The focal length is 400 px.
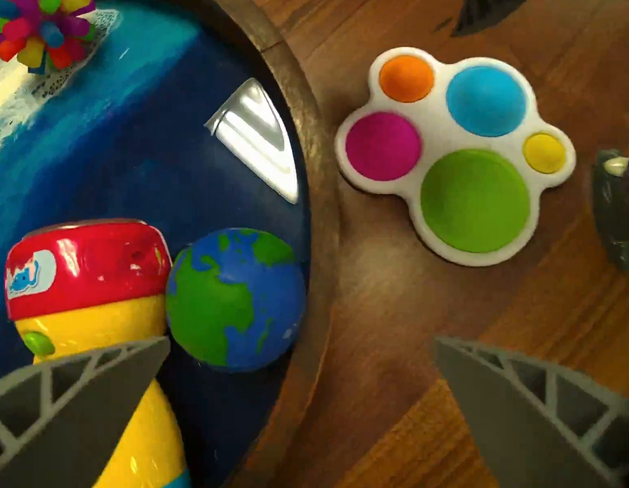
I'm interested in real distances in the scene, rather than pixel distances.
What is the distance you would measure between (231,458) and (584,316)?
20.8 cm

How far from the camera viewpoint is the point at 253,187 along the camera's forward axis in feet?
0.745

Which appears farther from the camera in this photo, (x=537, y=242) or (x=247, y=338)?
(x=537, y=242)

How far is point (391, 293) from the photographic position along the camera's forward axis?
8.74 inches

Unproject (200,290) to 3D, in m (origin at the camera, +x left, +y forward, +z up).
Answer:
(0.044, 0.153, -0.019)

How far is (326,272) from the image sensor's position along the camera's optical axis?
18.0 centimetres

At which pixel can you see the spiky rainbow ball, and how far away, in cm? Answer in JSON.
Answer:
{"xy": [38, 16], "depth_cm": 20.7}

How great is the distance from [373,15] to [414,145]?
0.102 m

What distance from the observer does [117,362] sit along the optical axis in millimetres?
85

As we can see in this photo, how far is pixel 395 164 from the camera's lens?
0.228 meters

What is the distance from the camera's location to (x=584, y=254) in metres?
0.216

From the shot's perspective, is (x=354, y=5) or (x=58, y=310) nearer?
(x=58, y=310)

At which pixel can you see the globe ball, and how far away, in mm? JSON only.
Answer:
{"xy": [235, 305], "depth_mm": 151}

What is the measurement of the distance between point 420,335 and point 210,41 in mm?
225

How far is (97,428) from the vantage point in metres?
0.079

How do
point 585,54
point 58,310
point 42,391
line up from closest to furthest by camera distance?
point 42,391 < point 58,310 < point 585,54

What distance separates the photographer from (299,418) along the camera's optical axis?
172mm

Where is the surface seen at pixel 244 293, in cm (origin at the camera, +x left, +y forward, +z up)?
(2.7, 15.2, -2.0)

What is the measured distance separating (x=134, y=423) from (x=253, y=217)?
120 millimetres
